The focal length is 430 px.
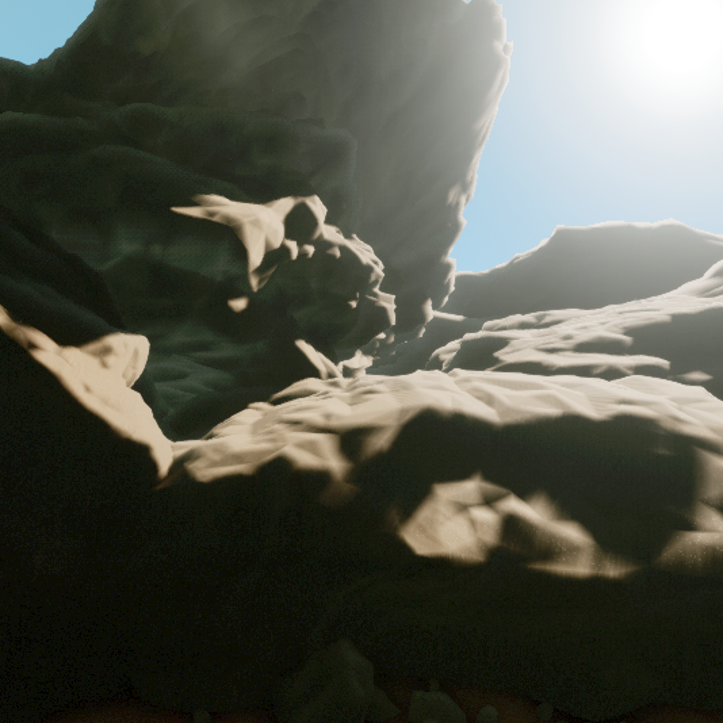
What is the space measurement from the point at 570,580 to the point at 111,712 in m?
7.20

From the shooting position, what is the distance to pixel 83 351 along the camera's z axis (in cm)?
704

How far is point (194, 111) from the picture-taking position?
14.6m

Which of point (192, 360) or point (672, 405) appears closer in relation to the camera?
point (672, 405)

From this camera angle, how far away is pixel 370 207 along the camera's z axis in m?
25.3

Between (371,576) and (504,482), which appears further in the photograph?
(504,482)

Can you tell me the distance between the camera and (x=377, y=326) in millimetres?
16949

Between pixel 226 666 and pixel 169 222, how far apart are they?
8.41 meters

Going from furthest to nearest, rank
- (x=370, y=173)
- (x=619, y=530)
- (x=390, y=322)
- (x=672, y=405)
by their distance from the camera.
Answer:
(x=370, y=173), (x=390, y=322), (x=672, y=405), (x=619, y=530)

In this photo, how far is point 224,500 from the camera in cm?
665

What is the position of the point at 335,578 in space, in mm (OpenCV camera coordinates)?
(-407, 3300, 6326)

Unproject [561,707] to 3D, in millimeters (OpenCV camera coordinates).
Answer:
(2803, 4888, 5973)

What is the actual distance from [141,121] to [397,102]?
1377 cm

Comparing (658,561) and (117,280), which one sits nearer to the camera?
(658,561)

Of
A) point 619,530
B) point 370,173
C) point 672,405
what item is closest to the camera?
point 619,530

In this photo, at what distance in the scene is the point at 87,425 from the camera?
6701 millimetres

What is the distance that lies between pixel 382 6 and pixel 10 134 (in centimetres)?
1659

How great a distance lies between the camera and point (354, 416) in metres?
8.07

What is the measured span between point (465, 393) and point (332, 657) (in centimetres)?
572

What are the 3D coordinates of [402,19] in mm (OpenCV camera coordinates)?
(1868, -16086, 21856)

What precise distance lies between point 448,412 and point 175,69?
58.0 ft

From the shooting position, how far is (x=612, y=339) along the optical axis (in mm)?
15431

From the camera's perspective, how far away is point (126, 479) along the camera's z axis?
6.85 m
